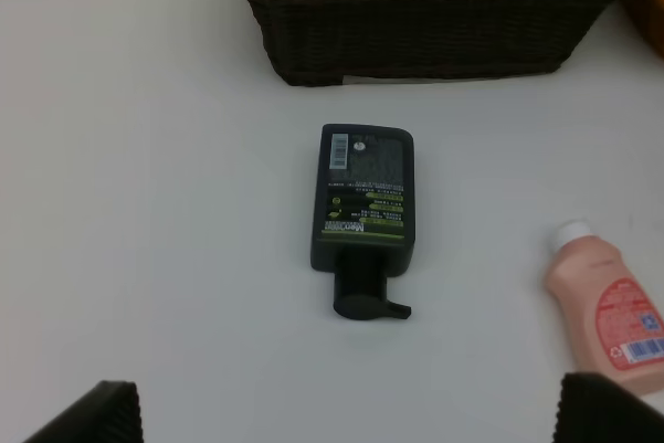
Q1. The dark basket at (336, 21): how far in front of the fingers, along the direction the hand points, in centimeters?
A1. The dark basket at (336, 21): 38.8 cm.

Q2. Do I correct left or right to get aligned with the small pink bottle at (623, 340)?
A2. Pretty sure it's right.

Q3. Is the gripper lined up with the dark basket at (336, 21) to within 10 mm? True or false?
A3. False

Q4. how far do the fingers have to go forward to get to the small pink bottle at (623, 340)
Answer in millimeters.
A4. I'd say 219 mm.

